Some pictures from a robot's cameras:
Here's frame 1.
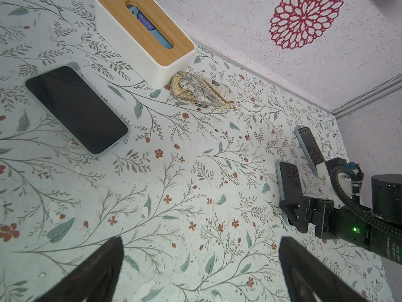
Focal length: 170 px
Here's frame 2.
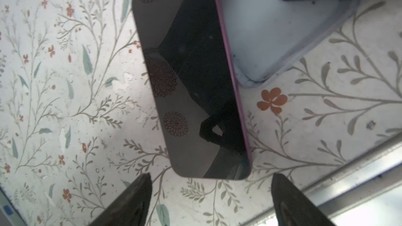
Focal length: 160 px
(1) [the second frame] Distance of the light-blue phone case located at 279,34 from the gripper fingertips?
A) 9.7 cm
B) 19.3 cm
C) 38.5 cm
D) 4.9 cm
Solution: A
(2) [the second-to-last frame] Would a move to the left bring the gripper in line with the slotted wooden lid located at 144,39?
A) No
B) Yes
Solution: B
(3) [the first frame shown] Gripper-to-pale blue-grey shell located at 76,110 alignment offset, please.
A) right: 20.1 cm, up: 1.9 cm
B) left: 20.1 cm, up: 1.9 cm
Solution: B
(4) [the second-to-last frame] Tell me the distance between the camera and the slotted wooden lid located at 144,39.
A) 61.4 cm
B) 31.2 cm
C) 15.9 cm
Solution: B
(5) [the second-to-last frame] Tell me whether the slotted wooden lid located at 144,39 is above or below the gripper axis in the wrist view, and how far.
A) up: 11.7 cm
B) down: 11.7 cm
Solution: A
